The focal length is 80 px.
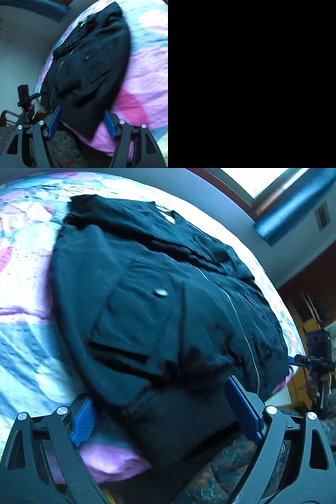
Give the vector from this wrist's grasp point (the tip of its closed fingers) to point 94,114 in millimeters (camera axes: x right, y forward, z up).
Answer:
(21, 1, -12)

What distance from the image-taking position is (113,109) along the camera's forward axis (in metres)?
0.117

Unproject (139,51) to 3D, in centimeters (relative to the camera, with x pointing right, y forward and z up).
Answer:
(9.5, 10.4, 5.7)

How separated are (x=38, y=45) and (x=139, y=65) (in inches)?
58.49

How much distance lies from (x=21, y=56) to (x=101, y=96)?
138.9 centimetres

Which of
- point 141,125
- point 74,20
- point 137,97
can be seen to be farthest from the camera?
point 74,20

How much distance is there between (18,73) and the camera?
922 millimetres

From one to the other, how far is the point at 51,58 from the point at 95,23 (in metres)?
0.551

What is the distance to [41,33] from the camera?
1.023m

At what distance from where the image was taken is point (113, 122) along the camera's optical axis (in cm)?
8.3

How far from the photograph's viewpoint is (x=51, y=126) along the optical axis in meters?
0.075

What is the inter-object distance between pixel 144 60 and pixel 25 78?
1367mm

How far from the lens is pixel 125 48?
0.113 m

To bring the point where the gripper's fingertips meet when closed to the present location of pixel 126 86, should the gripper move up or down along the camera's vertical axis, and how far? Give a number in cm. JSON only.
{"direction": "up", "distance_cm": 3.7}

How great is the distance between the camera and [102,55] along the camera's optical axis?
151 mm

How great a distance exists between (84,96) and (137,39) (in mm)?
156

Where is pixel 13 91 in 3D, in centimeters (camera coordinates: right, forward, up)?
(-106.5, 84.1, -10.9)

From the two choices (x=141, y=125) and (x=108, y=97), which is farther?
(x=108, y=97)

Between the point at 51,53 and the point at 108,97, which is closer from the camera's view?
the point at 108,97

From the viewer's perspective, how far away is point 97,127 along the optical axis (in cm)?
12.7

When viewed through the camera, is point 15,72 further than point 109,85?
Yes

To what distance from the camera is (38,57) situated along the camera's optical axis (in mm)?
1160

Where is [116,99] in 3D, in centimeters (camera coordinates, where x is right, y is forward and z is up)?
(5.2, 11.8, -2.4)

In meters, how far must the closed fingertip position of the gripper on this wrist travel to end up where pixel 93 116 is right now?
0.026

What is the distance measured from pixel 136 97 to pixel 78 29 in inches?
16.05

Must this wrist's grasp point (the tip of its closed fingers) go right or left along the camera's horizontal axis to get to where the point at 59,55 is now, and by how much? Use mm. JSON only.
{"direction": "left", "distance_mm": 143}

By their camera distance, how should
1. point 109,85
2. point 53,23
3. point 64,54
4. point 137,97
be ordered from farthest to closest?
point 53,23
point 64,54
point 109,85
point 137,97
